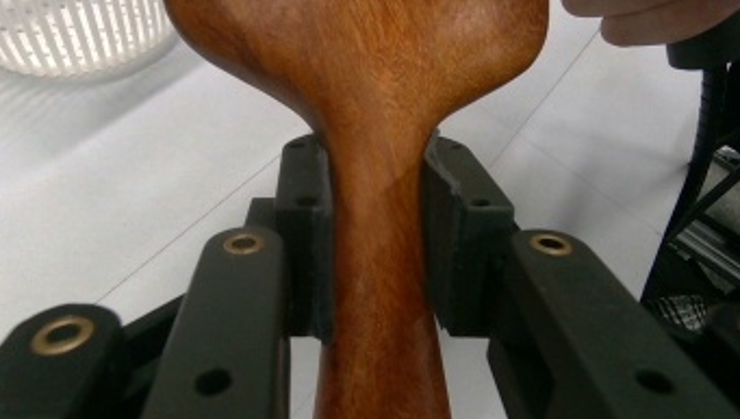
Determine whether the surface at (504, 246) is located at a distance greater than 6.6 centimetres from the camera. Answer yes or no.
Yes.
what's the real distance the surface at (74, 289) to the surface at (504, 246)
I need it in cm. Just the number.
18.4
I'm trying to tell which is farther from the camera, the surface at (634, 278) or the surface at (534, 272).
surface at (634, 278)
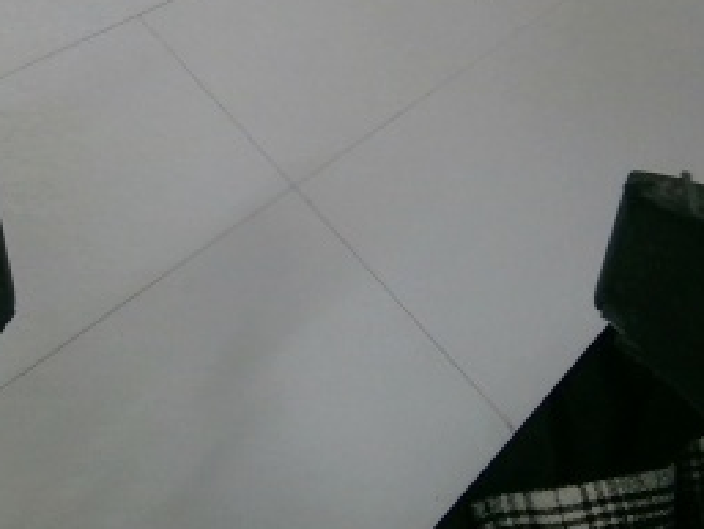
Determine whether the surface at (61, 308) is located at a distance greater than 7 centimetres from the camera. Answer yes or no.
Yes.
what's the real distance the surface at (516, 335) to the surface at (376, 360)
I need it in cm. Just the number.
5.3
